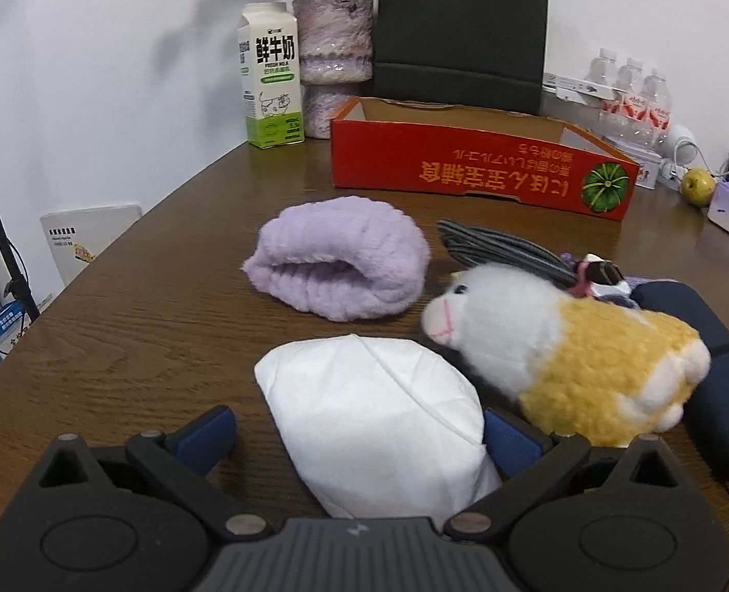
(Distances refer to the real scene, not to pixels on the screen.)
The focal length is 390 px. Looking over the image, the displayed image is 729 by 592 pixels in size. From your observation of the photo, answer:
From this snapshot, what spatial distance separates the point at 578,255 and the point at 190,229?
32.6 cm

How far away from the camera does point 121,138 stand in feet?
2.248

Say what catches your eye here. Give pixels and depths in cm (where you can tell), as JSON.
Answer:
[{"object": "towel", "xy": [341, 263]}, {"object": "table", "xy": [155, 304], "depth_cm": 21.8}, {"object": "box", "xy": [480, 170], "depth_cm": 34.3}, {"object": "tissue", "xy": [377, 423], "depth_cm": 12.6}, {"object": "plush toy", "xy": [568, 356], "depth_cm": 11.3}]

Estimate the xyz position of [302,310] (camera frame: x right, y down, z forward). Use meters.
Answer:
(-0.034, 0.008, 0.208)

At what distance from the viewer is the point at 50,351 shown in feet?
0.588

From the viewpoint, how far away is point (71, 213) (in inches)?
31.24

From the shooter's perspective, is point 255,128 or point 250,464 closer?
point 250,464

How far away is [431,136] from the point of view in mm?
328

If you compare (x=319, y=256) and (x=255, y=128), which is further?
(x=255, y=128)

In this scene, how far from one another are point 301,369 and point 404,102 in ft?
1.581

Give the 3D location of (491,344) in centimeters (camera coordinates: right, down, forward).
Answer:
(5.0, 1.9, 14.5)

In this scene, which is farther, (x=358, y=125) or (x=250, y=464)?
(x=358, y=125)

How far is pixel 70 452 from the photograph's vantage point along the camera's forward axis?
0.226 feet

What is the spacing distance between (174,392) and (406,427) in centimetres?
11.1

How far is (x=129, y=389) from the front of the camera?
0.161 m

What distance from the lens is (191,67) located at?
597 mm

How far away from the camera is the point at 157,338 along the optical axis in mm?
193

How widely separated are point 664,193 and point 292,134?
0.627 metres
